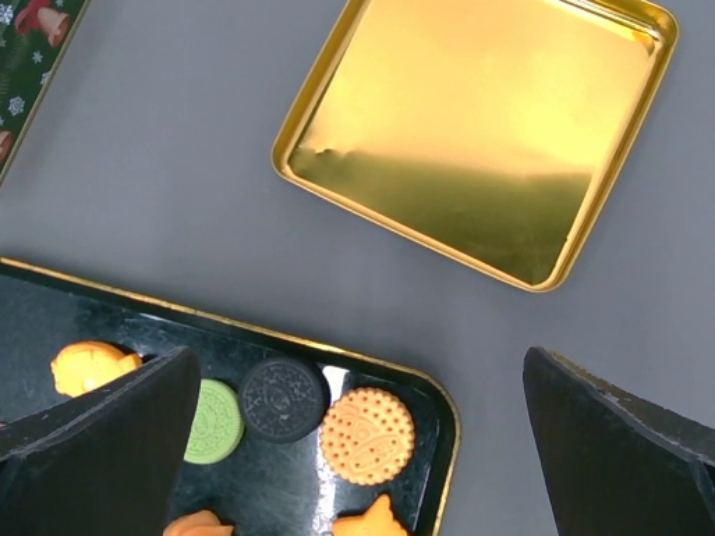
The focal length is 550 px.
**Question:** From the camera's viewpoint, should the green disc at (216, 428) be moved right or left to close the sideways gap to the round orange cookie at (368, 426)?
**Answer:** right

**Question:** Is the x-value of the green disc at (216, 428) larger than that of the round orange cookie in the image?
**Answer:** no

